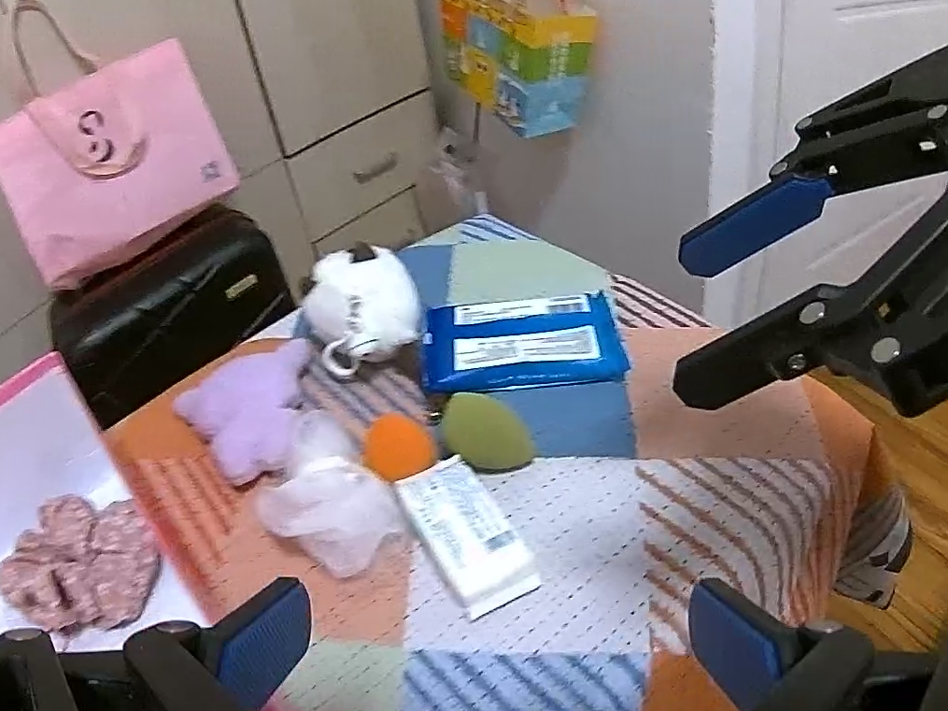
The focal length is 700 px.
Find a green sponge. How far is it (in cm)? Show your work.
Position in the image: (486, 433)
Edge pixels: (444, 405), (528, 464)
Apparent span = sqrt((528 - 444)**2 + (464 - 405)**2) = 103 px
True span ~ 5.8 cm
Depth = focal length * true span / apparent span = 700 * 5.8 / 103 = 39.4 cm
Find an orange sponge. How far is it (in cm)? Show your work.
Position in the image: (399, 447)
Edge pixels: (380, 416), (410, 476)
Apparent span = sqrt((410 - 380)**2 + (476 - 416)**2) = 67 px
True span ~ 3.7 cm
Depth = focal length * true span / apparent span = 700 * 3.7 / 67 = 38.7 cm
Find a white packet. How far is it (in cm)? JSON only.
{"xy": [467, 536], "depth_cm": 34.9}
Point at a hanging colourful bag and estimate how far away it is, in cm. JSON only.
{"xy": [518, 60], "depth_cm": 88.1}
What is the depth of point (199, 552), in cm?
38.7
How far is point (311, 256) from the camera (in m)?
1.272
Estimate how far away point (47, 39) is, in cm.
72.6
